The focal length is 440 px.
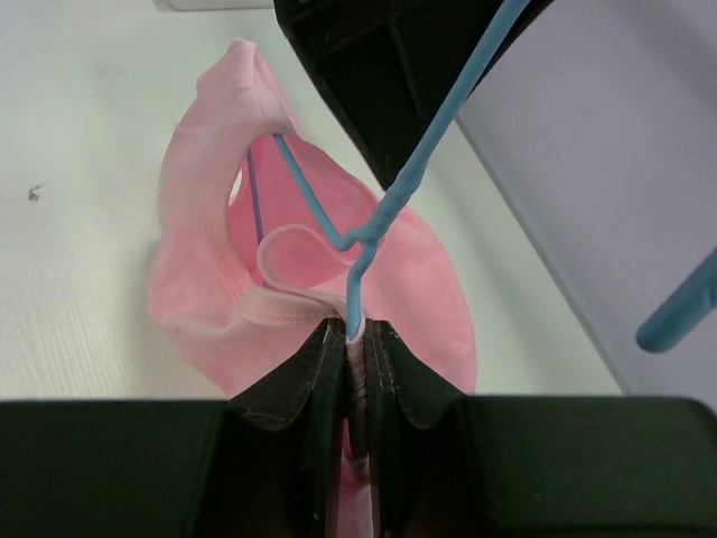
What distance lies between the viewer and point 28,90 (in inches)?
17.73

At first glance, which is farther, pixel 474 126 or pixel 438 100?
pixel 474 126

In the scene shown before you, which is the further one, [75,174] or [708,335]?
[708,335]

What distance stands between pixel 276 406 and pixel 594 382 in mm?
596

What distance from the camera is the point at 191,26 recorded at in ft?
1.879

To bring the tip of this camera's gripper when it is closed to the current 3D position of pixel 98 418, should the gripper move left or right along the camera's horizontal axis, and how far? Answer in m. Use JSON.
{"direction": "left", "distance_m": 0.019}

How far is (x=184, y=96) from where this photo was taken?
20.46 inches

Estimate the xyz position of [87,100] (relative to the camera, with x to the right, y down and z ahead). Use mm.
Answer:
(-288, -180, 471)

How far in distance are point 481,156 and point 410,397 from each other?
678 mm

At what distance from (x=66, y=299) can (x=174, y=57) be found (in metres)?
0.330

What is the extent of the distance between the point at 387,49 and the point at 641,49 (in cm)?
51.8

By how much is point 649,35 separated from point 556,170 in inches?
7.26

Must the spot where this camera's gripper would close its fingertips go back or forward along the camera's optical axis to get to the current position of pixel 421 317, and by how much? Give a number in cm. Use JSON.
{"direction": "forward", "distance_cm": 34.3}

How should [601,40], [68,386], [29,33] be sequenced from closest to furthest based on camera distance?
[68,386] → [29,33] → [601,40]

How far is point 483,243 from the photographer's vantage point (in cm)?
59.5

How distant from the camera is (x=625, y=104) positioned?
0.519 m

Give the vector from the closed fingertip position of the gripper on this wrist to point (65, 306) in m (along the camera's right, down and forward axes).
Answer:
(-0.249, 0.013, 0.228)

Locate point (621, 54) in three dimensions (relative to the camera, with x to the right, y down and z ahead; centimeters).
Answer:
(31.1, -24.8, 50.9)

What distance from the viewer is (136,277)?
0.409 meters

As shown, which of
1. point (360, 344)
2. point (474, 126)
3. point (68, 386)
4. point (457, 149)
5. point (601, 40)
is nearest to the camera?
point (360, 344)

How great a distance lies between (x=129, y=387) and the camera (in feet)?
1.208

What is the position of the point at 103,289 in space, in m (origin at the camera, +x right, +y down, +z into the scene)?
(-0.226, 0.020, 0.394)

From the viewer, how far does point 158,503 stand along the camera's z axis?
1.13 inches

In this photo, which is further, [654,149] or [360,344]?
[654,149]

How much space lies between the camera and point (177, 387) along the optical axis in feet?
1.251

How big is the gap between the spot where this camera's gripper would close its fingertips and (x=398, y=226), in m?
0.374

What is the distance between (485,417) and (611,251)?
0.637m
